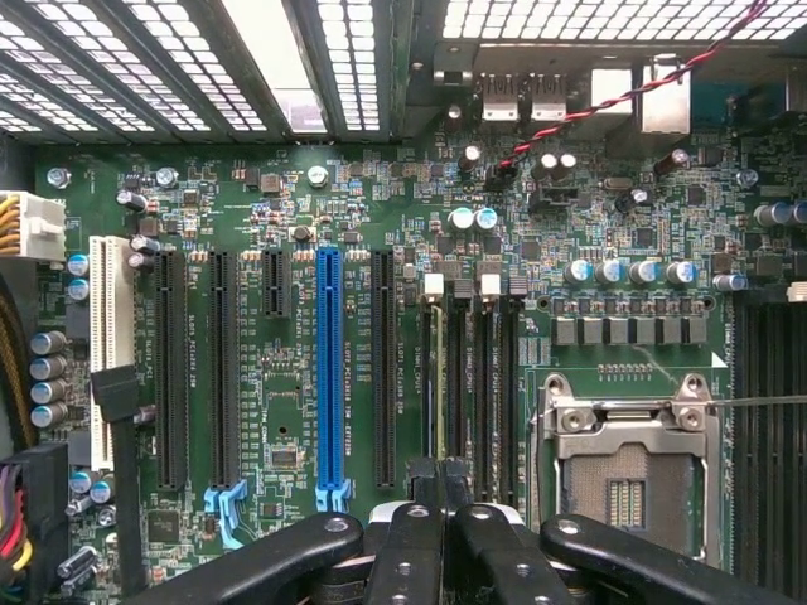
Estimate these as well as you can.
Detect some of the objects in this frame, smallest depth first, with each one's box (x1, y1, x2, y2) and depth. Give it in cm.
- white PCI slot: [90, 236, 135, 470], 18.0 cm
- silver cylindrical capacitor: [130, 234, 161, 256], 18.4 cm
- silver cylindrical capacitor: [30, 402, 68, 429], 18.5 cm
- silver cylindrical capacitor: [30, 378, 67, 405], 18.5 cm
- silver cylindrical capacitor: [90, 474, 115, 504], 18.5 cm
- silver cylindrical capacitor: [29, 355, 68, 381], 18.5 cm
- silver cylindrical capacitor: [116, 189, 148, 213], 18.5 cm
- blue expansion slot: [315, 248, 351, 512], 18.6 cm
- silver cylindrical capacitor: [30, 331, 67, 355], 18.6 cm
- black RAM slot: [262, 250, 291, 318], 18.7 cm
- black RAM slot: [208, 252, 241, 488], 18.7 cm
- black RAM slot: [154, 251, 188, 490], 18.7 cm
- black RAM slot: [371, 251, 397, 487], 18.8 cm
- silver cylindrical capacitor: [564, 260, 593, 285], 19.0 cm
- silver cylindrical capacitor: [628, 260, 658, 285], 19.0 cm
- silver cylindrical capacitor: [665, 261, 697, 285], 19.0 cm
- silver cylindrical capacitor: [57, 546, 97, 580], 19.0 cm
- silver cylindrical capacitor: [594, 260, 624, 285], 19.0 cm
- silver cylindrical capacitor: [712, 274, 748, 292], 19.1 cm
- silver cylindrical capacitor: [754, 202, 793, 228], 19.2 cm

